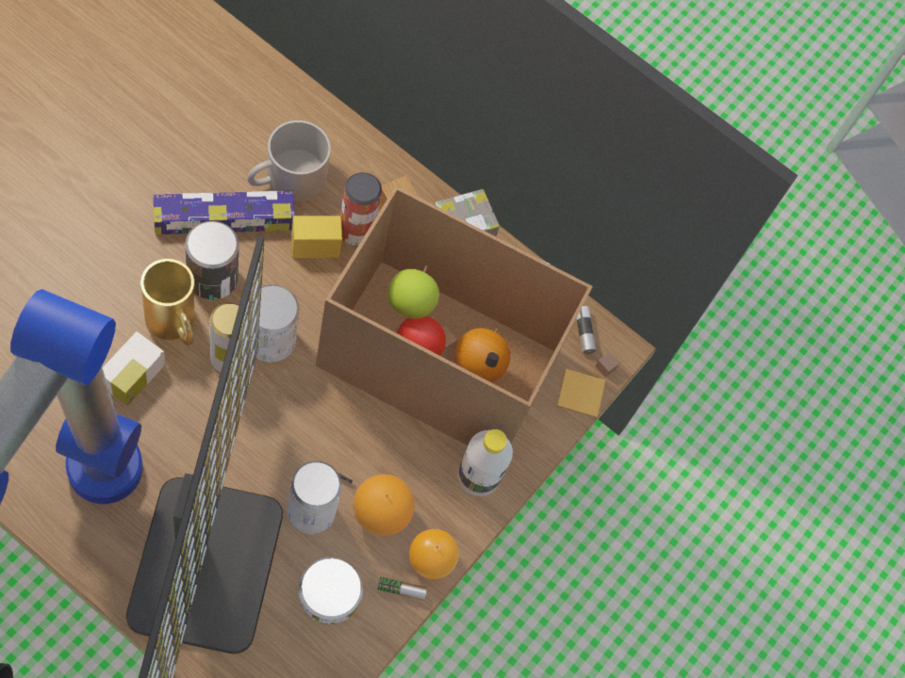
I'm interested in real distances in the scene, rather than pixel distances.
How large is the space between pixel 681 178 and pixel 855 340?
1.064 m

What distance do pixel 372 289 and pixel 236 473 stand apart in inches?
13.61

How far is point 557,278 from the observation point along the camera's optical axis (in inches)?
81.15

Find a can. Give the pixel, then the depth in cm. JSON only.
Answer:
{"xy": [314, 497], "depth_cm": 197.3}

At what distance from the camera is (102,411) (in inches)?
70.80

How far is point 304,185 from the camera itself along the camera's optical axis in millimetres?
2243

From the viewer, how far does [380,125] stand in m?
2.752

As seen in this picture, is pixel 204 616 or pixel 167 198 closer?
pixel 204 616

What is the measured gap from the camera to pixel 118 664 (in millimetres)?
2690

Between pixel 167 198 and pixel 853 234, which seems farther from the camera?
pixel 853 234

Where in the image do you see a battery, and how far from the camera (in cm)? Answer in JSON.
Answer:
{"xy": [585, 331], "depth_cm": 224.1}

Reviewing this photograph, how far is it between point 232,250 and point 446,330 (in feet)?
1.056

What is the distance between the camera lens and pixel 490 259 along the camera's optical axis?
82.81 inches

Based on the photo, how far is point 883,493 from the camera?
9.955 feet

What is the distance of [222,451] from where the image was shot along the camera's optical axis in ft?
5.981

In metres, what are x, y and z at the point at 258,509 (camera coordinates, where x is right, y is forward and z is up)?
(-0.264, 2.071, -0.233)

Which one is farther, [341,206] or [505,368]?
[341,206]

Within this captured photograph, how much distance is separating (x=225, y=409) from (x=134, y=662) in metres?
1.115

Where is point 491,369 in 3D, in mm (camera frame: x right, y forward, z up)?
(54, 2117, -43)
